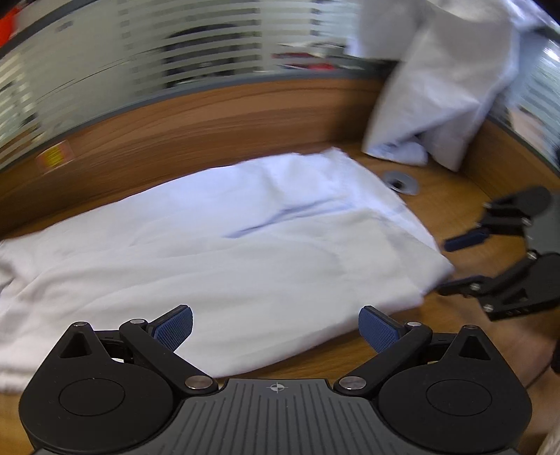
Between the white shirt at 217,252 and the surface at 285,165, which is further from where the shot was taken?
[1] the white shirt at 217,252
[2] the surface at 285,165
2
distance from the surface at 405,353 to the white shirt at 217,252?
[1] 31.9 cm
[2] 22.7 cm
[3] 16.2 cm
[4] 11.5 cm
2
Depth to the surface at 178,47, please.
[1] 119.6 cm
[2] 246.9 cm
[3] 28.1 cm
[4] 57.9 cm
3
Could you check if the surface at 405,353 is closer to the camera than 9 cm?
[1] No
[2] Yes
2
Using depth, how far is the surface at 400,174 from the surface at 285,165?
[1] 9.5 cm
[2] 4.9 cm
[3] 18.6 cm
3
